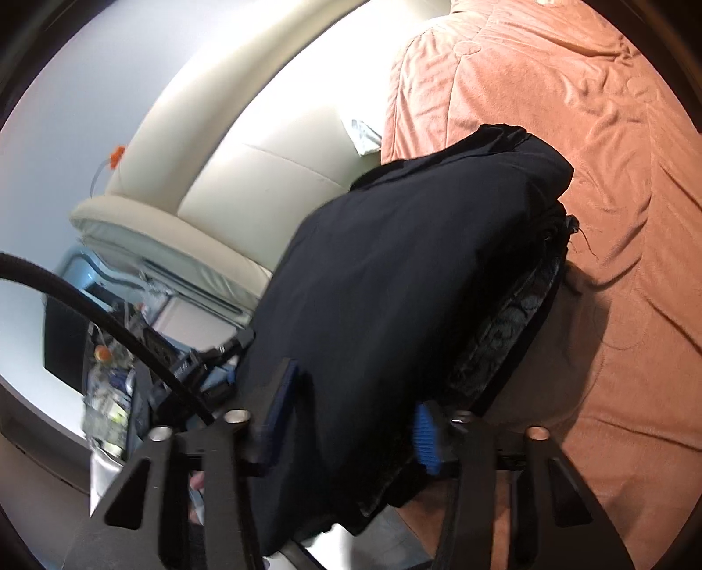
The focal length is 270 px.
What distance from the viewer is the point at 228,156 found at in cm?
50.7

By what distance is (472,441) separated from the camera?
0.204 ft

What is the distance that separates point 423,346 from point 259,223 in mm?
517

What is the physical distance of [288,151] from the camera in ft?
1.740

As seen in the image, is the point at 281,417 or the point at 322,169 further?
the point at 322,169

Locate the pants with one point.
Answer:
[404,281]

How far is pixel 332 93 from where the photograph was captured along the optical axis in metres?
0.543

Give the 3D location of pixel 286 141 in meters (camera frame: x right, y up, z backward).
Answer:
(-0.135, 0.333, -0.530)

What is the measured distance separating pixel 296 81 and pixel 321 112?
117 mm

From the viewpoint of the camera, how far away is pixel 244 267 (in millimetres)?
534

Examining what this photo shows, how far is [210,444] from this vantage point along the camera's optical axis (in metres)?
0.060

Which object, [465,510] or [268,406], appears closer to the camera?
[465,510]

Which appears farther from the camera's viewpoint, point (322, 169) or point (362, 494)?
point (322, 169)

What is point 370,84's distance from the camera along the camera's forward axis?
21.90 inches

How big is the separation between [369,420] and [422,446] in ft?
0.073

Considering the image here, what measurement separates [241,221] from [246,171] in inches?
4.35

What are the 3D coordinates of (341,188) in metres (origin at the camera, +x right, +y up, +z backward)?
(-0.014, 0.224, -0.562)

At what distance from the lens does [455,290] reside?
8.3cm
